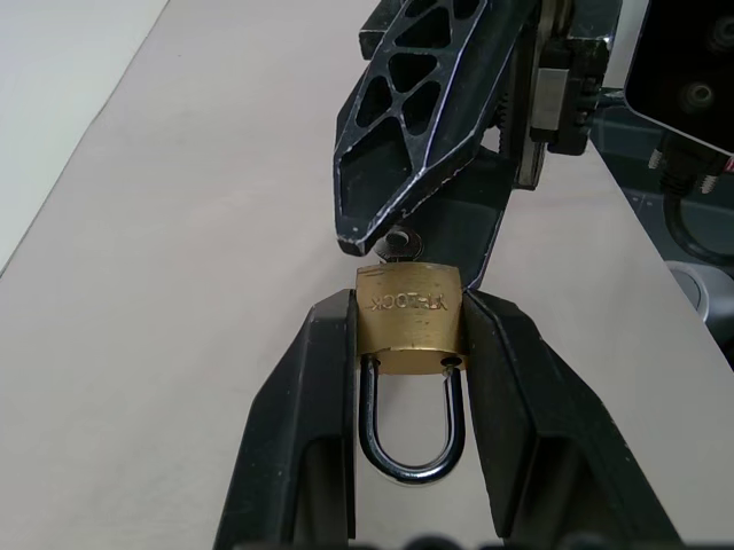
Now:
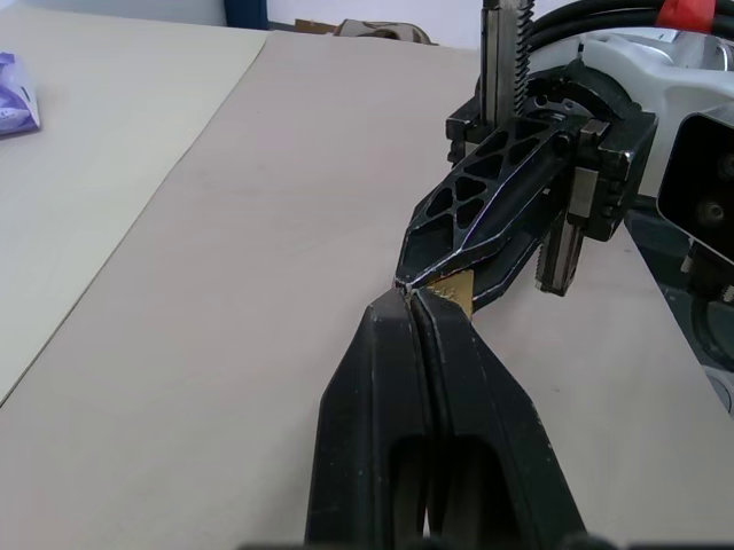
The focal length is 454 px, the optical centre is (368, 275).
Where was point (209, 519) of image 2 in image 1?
[167, 489]
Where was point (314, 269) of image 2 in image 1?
[259, 216]
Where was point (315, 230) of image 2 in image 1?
[257, 174]
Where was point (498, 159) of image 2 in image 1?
moved
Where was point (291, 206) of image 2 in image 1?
[229, 152]
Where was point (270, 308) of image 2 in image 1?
[214, 263]
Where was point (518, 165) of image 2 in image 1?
moved
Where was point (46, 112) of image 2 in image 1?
out of view
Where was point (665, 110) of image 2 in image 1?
out of view
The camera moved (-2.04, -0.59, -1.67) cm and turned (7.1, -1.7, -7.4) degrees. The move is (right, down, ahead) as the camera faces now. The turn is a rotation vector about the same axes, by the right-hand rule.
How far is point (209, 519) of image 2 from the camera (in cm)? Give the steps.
In image 1: (167, 489)
Lens distortion: small
Without the rotation = (167, 489) rotated by (-7.1, 1.7, 7.4) degrees = (140, 529)
Shift in x = 140 - 209 = -69 px
Pixels from centre = 140 - 368 = -228 px
Depth = (focal length * move right - pixels from centre * move ahead) / shift = (454 * (-2.04) - (-228) * (-1.67)) / (-69) = (-926.16 - 380.76) / (-69) = -1306.92 / (-69) = 18.9 cm
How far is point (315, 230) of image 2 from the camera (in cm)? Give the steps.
In image 1: (257, 174)
Lens distortion: small
Without the rotation = (257, 174) rotated by (-7.1, 1.7, 7.4) degrees = (283, 220)
Shift in x = 283 - 315 = -32 px
Pixels from centre = 283 - 368 = -85 px
Depth = (focal length * move right - pixels from centre * move ahead) / shift = (454 * (-2.04) - (-85) * (-1.67)) / (-32) = (-926.16 - 141.95) / (-32) = -1068.11 / (-32) = 33.4 cm
